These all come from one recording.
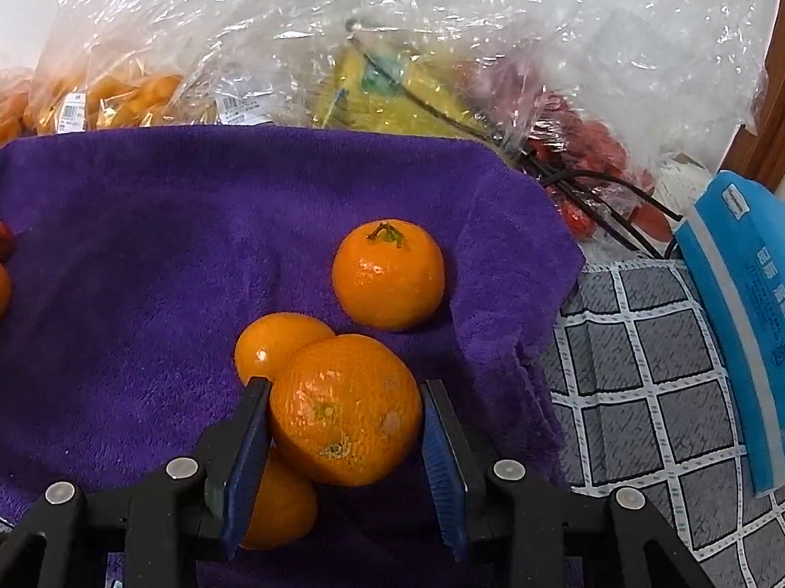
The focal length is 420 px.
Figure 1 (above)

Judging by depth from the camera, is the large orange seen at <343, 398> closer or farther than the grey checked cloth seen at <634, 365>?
Closer.
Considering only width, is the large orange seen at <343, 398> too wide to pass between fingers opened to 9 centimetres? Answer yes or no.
No.
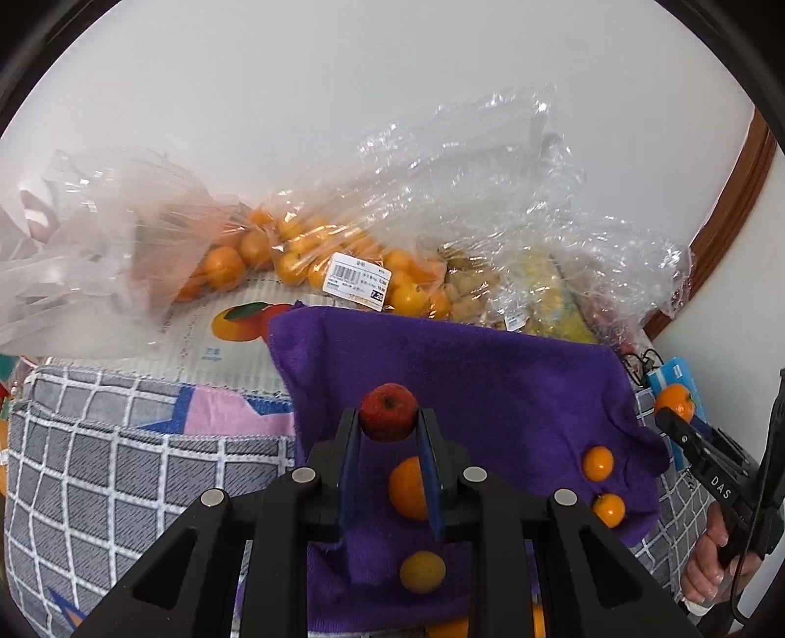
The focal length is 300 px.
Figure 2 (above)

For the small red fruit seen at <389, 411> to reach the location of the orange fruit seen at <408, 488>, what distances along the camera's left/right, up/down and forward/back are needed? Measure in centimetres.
Right: 1.1 centimetres, down: 5.7 centimetres, forward: 4.3 centimetres.
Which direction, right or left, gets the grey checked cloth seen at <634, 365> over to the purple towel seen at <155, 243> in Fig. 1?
Left.
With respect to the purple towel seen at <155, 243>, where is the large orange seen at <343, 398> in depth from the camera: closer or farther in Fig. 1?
Closer.
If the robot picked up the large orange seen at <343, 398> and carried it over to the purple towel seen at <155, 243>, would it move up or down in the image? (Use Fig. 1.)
Up.
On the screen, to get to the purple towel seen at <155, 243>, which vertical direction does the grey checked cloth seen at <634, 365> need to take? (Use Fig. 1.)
Up.
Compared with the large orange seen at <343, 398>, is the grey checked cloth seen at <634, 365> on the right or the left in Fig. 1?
Right.
